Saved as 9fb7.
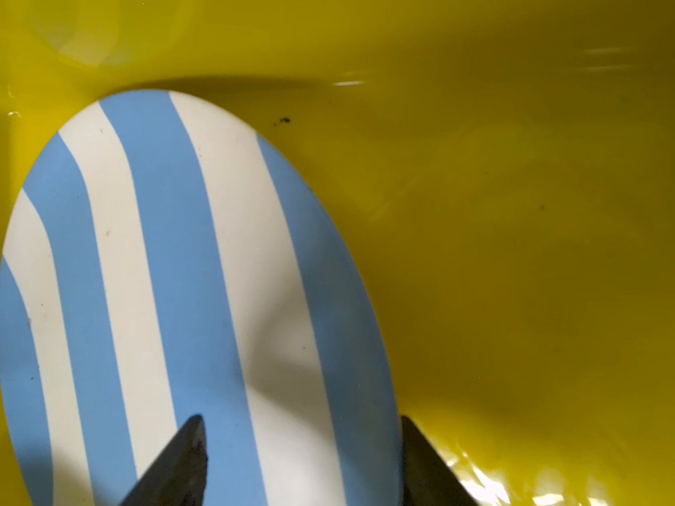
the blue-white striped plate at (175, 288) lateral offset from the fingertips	Left: 1.7 inches.
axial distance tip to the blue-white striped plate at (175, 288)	1.6 inches.
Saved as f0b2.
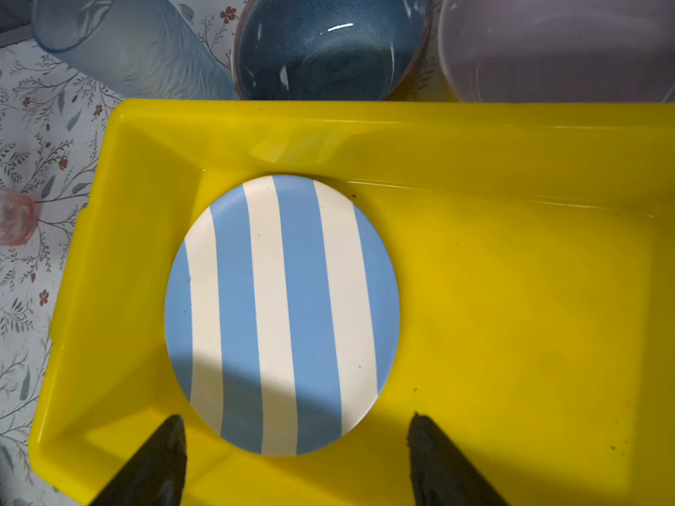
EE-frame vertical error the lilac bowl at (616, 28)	Up: 4.2 inches.
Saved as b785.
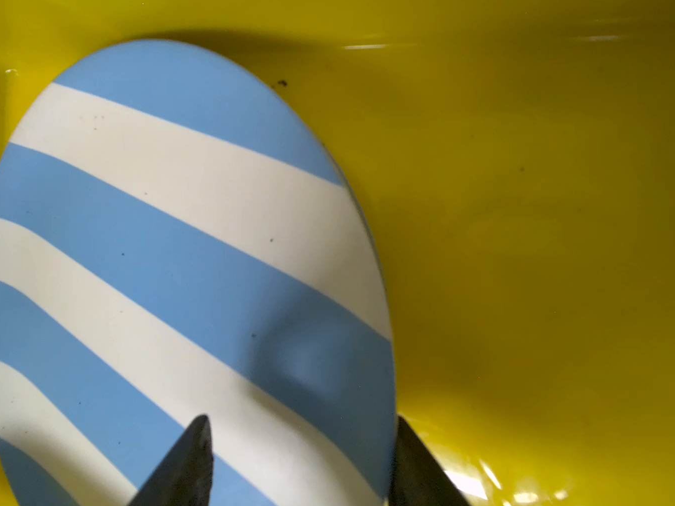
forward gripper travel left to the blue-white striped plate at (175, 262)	1.6 inches.
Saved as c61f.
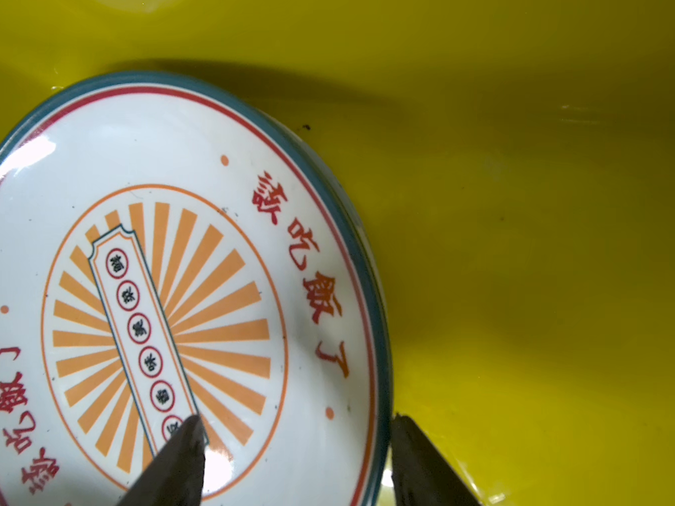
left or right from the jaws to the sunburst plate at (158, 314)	Left.
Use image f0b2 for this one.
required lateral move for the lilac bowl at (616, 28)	Right.
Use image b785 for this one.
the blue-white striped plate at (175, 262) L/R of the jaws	Left.
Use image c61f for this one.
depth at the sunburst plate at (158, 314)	5.5 inches.
